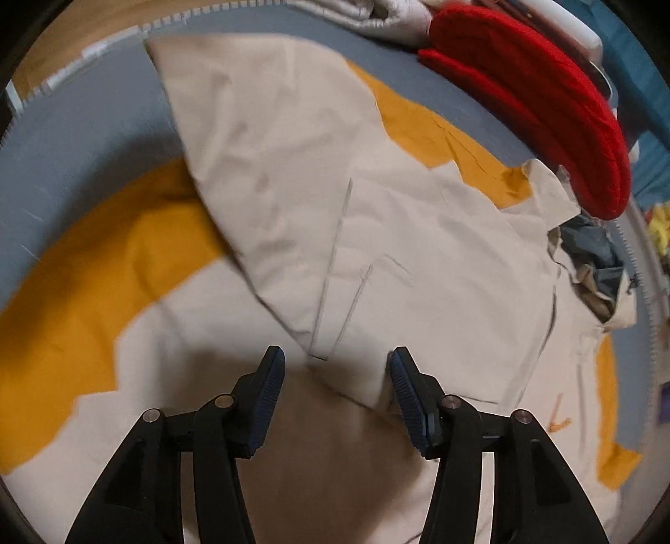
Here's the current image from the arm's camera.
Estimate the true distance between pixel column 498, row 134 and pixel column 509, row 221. About 301 millimeters.
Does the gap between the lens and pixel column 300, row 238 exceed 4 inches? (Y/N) Y.
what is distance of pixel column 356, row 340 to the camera About 117 millimeters.
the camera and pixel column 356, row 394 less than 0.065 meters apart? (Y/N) N.
